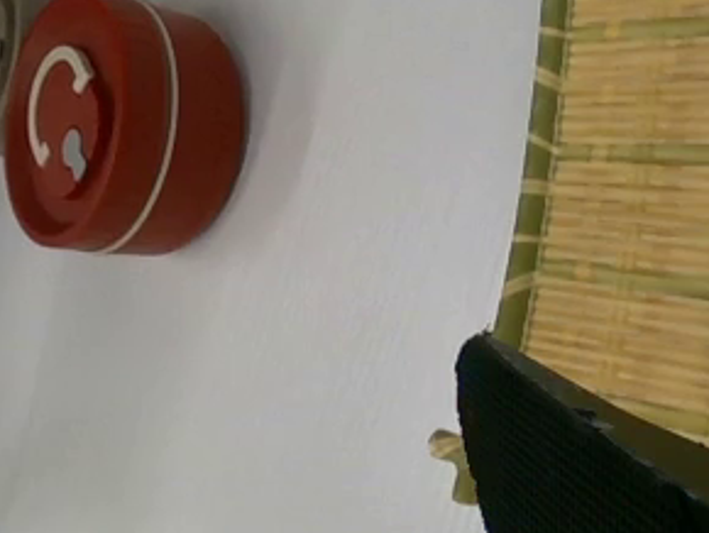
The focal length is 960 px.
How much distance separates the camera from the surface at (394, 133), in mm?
348 mm
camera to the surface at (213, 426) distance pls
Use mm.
416 mm
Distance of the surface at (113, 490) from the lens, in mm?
474 mm
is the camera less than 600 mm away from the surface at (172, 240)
yes
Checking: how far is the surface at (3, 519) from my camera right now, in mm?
564 mm
